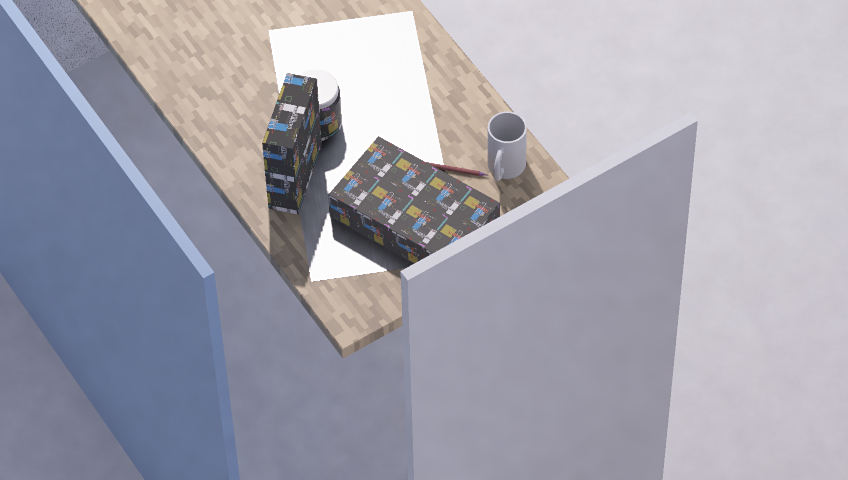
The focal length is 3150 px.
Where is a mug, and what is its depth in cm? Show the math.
Location: (506, 145)
Endpoints: (507, 112), (507, 178)
Span in the image = 178 − 112 = 66 px
Real span ≈ 11.8 cm
Distance = focal length × real span ÷ span in the image = 3150 × 11.8 ÷ 66 = 563.2 cm
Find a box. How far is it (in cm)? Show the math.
Location: (407, 202)
Endpoints: (389, 249), (435, 167)
Span in the image = √((435 − 389)² + (249 − 167)²) = 94 px
Real span ≈ 16.6 cm
Distance = focal length × real span ÷ span in the image = 3150 × 16.6 ÷ 94 = 556.3 cm
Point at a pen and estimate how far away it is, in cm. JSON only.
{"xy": [458, 169], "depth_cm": 554.8}
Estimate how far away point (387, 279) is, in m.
5.430
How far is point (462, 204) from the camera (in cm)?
543.2
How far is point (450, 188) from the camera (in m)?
5.452
